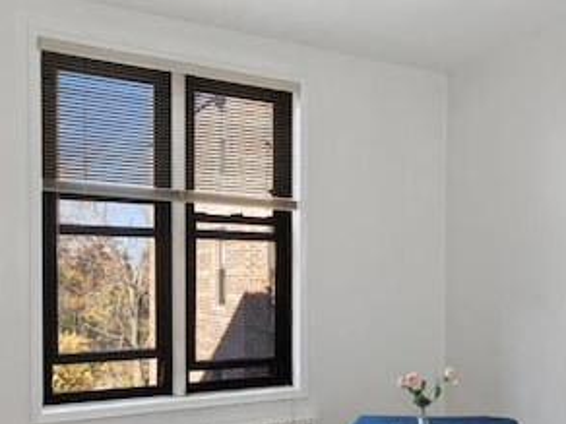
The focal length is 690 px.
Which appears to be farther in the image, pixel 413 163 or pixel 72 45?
pixel 413 163

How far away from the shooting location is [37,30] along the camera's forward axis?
3682 mm

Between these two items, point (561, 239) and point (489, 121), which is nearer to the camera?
point (561, 239)

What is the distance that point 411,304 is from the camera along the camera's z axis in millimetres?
4469

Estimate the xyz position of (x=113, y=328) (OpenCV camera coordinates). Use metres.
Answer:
(-0.89, 0.63, 3.85)

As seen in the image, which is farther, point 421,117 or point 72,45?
point 421,117

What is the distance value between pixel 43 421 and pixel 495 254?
103 inches

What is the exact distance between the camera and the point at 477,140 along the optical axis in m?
4.31

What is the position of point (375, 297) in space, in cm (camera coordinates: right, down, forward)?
(60, 55, 437)

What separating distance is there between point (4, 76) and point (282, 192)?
1.56 meters

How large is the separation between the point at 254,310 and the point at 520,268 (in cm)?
161

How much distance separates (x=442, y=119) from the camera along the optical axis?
4.65 m

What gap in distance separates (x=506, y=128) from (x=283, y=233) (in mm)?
1510

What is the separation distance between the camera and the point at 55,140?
3.78 m

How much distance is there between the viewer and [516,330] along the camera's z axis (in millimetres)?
3868

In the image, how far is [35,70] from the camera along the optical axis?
3.66m

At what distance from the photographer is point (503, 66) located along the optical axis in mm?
4110

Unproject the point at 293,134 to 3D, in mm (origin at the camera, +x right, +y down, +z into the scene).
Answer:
(80, -473, 4327)

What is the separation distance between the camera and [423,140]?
458 centimetres

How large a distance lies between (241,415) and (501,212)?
1.95 metres

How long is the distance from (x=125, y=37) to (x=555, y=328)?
2.78 meters
